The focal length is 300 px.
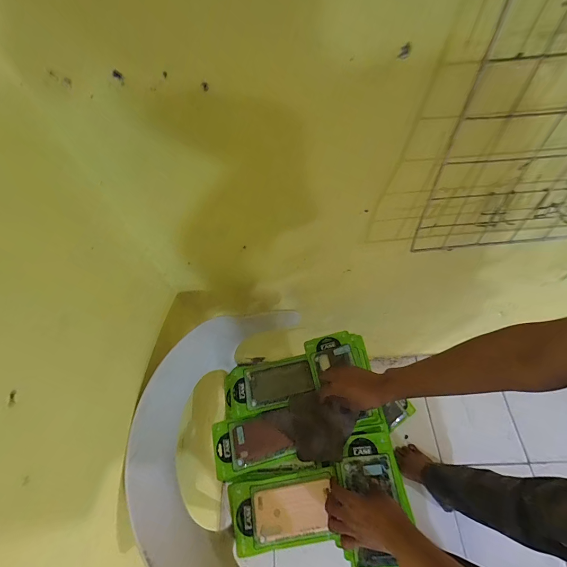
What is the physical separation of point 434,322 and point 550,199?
2.009 feet

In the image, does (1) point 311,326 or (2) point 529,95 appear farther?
(1) point 311,326

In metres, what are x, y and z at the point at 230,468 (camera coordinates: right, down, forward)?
(-0.114, 0.396, 0.648)

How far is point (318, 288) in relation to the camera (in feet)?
2.441

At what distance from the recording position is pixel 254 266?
2.157 feet

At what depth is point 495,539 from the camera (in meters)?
0.991

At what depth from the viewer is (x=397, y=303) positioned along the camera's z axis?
0.870 meters

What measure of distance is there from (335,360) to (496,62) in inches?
23.13

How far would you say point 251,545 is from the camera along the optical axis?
566 mm

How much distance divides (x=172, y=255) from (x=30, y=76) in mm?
343

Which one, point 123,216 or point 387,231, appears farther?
point 387,231

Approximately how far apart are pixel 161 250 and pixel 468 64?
551 mm

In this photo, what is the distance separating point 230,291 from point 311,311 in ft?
0.790

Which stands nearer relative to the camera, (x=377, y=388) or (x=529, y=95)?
(x=529, y=95)

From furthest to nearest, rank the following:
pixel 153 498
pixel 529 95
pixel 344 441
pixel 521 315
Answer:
pixel 521 315 → pixel 344 441 → pixel 153 498 → pixel 529 95

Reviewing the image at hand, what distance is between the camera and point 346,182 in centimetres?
46.6

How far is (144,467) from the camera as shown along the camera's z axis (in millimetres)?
519

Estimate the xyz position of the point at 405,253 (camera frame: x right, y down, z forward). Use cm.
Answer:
(25.9, -6.5, 64.6)

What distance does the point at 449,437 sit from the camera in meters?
1.171

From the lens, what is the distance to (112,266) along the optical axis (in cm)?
56.2

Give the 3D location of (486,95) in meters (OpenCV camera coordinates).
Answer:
(0.228, -0.211, 0.340)

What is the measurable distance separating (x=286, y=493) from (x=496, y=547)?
3.015 ft

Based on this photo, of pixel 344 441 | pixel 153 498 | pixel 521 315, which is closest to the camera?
pixel 153 498
